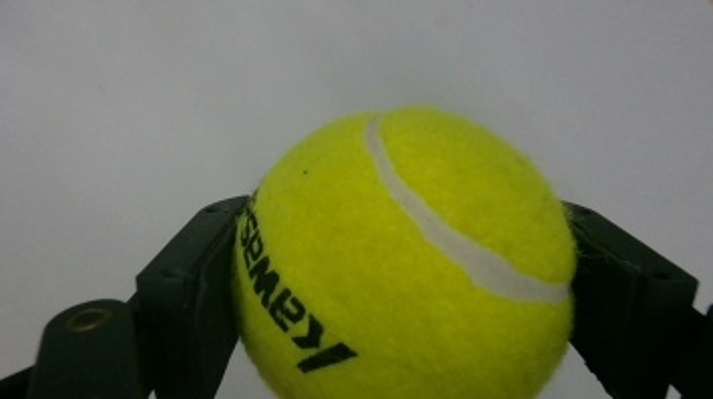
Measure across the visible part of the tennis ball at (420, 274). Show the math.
True size ≈ 5.7 cm
Edge pixels: (238, 274), (571, 274)
Size in pixels = 571 − 238 = 333 px
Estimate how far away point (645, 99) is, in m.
0.219
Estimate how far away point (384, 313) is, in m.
0.062
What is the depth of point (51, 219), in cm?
17.6
